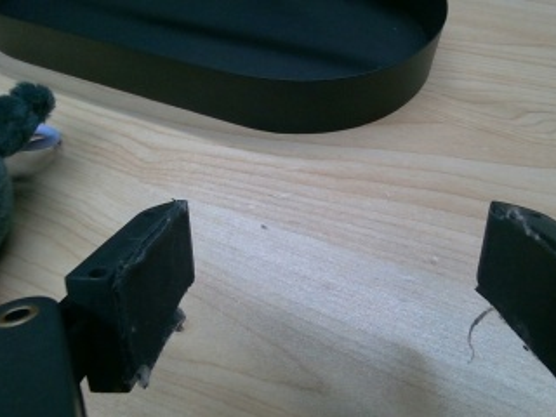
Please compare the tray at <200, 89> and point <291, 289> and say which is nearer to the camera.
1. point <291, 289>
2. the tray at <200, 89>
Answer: 1. point <291, 289>
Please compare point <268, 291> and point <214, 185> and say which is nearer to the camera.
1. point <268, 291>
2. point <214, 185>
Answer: 1. point <268, 291>
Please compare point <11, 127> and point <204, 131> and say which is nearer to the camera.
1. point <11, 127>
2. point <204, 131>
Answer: 1. point <11, 127>
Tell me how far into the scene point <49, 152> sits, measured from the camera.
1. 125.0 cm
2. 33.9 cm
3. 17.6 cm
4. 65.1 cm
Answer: 3. 17.6 cm
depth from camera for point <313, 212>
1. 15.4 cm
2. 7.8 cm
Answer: 1. 15.4 cm
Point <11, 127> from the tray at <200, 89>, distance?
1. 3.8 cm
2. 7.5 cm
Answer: 2. 7.5 cm
